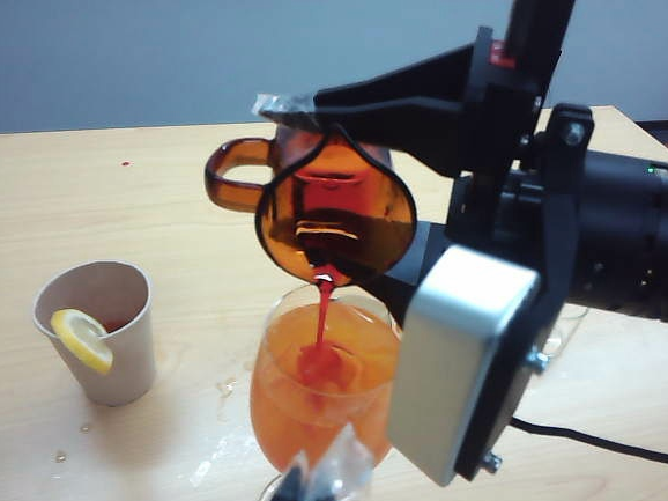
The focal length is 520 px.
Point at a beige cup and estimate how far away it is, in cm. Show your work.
Position in the image: (111, 289)
Edge pixels: (90, 263), (97, 402)
Span in the image = sqrt((97 - 90)**2 + (402 - 263)**2) = 139 px
Real span ~ 10.4 cm
Depth = focal length * real span / span in the image = 520 * 10.4 / 139 = 38.9 cm
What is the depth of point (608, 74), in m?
2.363
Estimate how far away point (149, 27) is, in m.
1.576
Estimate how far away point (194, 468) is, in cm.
38.0
